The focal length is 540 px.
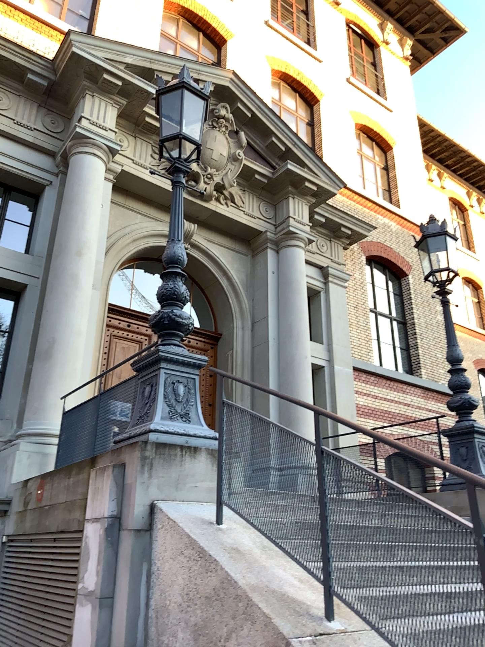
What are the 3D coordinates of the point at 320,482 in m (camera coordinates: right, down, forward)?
(0.40, 0.84, 2.72)

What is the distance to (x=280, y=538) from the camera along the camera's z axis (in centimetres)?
295

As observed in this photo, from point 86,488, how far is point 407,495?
2.46 metres

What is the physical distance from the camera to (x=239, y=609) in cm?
257

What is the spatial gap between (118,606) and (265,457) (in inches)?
51.2

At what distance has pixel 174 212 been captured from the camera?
4.87m

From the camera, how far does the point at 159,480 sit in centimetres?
361

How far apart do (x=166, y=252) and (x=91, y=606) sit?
9.14ft

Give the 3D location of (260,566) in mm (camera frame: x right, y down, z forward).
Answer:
(100, 1332, 2867)

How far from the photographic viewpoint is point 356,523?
244 centimetres

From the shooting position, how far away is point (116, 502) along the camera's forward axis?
3.55 metres

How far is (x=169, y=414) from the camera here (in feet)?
13.3

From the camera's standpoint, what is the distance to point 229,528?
10.9 ft

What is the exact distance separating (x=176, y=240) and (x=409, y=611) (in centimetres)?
355

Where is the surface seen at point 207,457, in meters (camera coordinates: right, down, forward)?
(-0.25, 1.02, 3.89)

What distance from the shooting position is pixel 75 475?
162 inches

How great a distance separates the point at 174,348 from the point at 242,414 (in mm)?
1087
